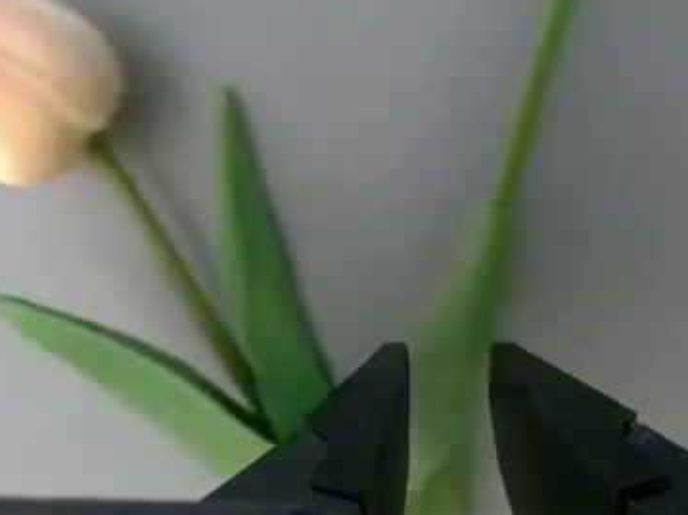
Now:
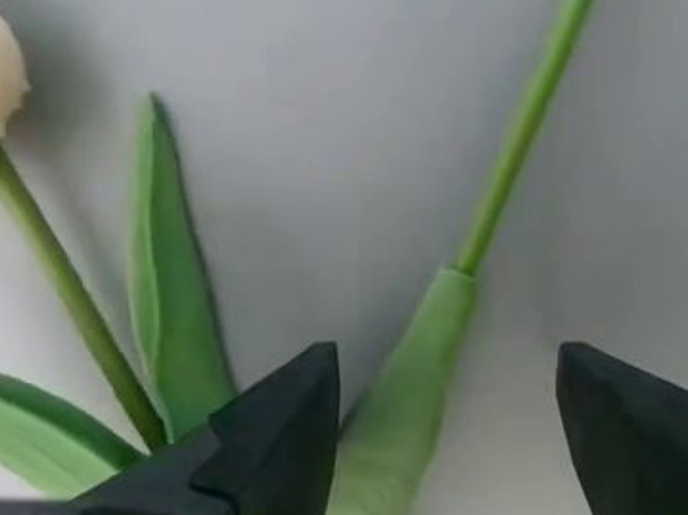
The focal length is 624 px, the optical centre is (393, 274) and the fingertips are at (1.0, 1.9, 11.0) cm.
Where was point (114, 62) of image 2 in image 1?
[191, 63]
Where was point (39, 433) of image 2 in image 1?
[158, 377]
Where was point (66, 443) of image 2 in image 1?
[178, 385]
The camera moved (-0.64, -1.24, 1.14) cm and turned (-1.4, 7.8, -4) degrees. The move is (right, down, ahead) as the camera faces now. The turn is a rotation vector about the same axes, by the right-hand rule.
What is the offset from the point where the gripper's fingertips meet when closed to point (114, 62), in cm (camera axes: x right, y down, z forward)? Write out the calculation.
Match in image 1: (191, 63)
Lens distortion: small
Without the rotation = (191, 63) rotated by (1.4, -7.8, 4) degrees = (107, 16)
Parallax in y = 16 - 62 = -46 px
Pixels from centre = 16 - 274 = -258 px
Depth = (focal length · move down - pixels from centre · move ahead) / parallax = (624 · (-1.24) - (-258) · 1.14) / (-46) = (-773.76 - (-294.12)) / (-46) = -479.64 / (-46) = 10.4 cm
Right of the camera = (x - centre x) · depth / focal length = (114 - 393) · 10.4 / 624 = -4.6 cm
Down from the camera = (y - centre y) · depth / focal length = (62 - 274) · 10.4 / 624 = -3.5 cm
Offset = (right, down, depth) - fingertips = (-4.6, -3.5, 10.4) - (1.0, 1.9, 11.0) = (-5.6, -5.4, -0.6) cm
Would the fingertips close on that exact spot? no
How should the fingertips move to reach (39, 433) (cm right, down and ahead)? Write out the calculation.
Match in image 1: (158, 377)
Lens distortion: small
Without the rotation = (158, 377) rotated by (1.4, -7.8, 4) degrees = (50, 347)
Parallax in y = 347 - 433 = -86 px
Pixels from centre = 347 - 274 = 73 px
Depth = (focal length · move down - pixels from centre · move ahead) / parallax = (624 · (-1.24) - 73 · 1.14) / (-86) = (-773.76 - 83.22) / (-86) = -856.98 / (-86) = 10.0 cm
Right of the camera = (x - centre x) · depth / focal length = (39 - 393) · 10.0 / 624 = -5.7 cm
Down from the camera = (y - centre y) · depth / focal length = (433 - 274) · 10.0 / 624 = 2.5 cm
Offset = (right, down, depth) - fingertips = (-5.7, 2.5, 10.0) - (1.0, 1.9, 11.0) = (-6.7, 0.6, -1.0) cm
Would the fingertips close on that exact spot? no
